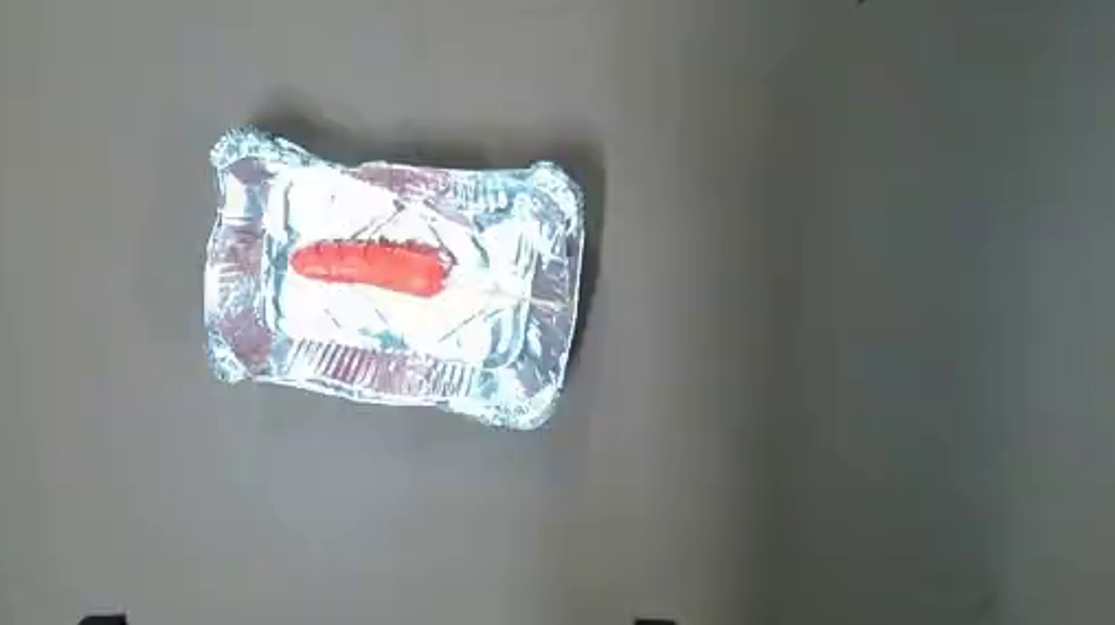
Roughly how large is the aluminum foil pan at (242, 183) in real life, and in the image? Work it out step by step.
Real size ≈ 23.3 cm
Opposite edges: (208, 257), (583, 301)
Size in the image = √((583 - 208)² + (301 - 257)²) = 378 px
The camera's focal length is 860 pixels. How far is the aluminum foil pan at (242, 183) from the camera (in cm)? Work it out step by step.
Depth = focal length · real size / size in the image = 860 · 23.3 / 378 = 53.0 cm
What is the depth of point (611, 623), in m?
0.59
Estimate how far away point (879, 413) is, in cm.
53.6
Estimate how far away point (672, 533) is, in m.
0.57
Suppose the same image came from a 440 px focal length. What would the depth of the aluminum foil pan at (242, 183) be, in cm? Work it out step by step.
Depth = focal length · real size / size in the image = 440 · 23.3 / 378 = 27.1 cm
